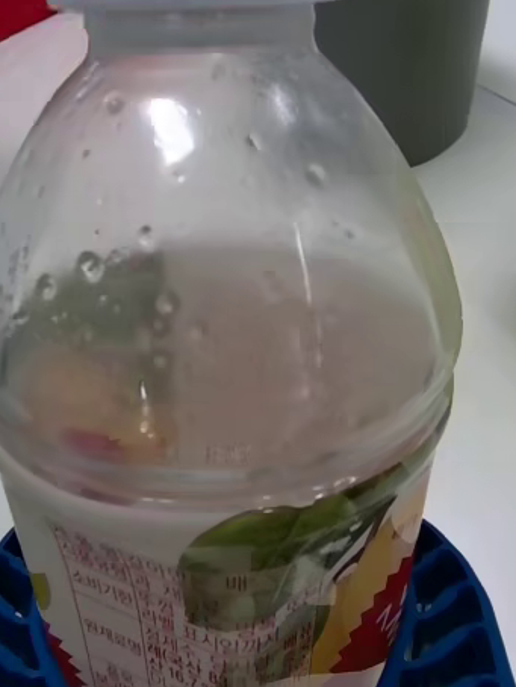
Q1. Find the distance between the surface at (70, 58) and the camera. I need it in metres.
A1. Roughly 0.779 metres.

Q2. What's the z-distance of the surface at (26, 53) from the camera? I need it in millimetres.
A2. I'd say 814 millimetres.

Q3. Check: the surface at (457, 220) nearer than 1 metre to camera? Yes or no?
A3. Yes.

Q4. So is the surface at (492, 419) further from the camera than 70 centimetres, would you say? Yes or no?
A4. No.

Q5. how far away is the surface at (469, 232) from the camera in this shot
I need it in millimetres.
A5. That's 450 millimetres.

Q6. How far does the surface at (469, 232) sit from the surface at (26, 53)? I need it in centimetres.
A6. Estimated: 69.3 centimetres.

